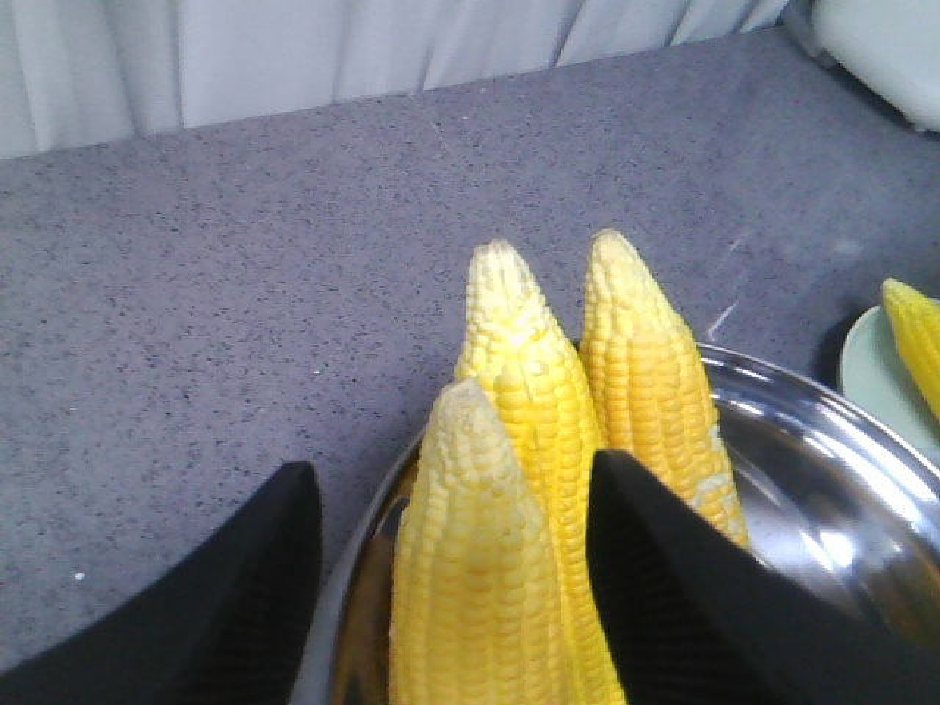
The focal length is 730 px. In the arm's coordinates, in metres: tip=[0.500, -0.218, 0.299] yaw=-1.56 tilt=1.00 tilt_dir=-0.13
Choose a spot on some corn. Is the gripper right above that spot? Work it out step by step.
Corn: pixel (475, 632)
Going straight down, the gripper lands at: (370, 635)
Offset right in the image ≈ 0.022 m
Offset up in the image ≈ -0.004 m
Image right, in the arm's axes = (cos(yaw), sin(yaw)) = (cos(-1.56), sin(-1.56)) = (0.011, -1.000)
Image up, in the arm's axes = (-sin(yaw), cos(yaw)) = (1.000, 0.011)
Move = offset right × image right + offset up × image up = 0.022 × (0.011, -1.000) + (-0.004) × (1.000, 0.011) = (-0.004, -0.022) m
Goal = tip + move = (0.500, -0.218) + (-0.004, -0.022) = (0.496, -0.240) m
Length of the move = √((-0.004)² + (-0.022)²) = 0.022 m
Lined up (within 0.02 m)? 0.022 ≥ 0.02, so no
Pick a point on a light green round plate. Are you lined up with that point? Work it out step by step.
Light green round plate: pixel (876, 381)
Going straight down, the gripper lands at: (370, 635)
Offset right in the image ≈ 0.333 m
Offset up in the image ≈ 0.194 m
Image right, in the arm's axes = (cos(yaw), sin(yaw)) = (cos(-1.56), sin(-1.56)) = (0.011, -1.000)
Image up, in the arm's axes = (-sin(yaw), cos(yaw)) = (1.000, 0.011)
Move = offset right × image right + offset up × image up = 0.333 × (0.011, -1.000) + 0.194 × (1.000, 0.011) = (0.198, -0.331) m
Goal = tip + move = (0.500, -0.218) + (0.198, -0.331) = (0.698, -0.549) m
Length of the move = √(0.198² + (-0.331)²) = 0.386 m
Lined up (within 0.02 m)? 0.386 ≥ 0.02, so no
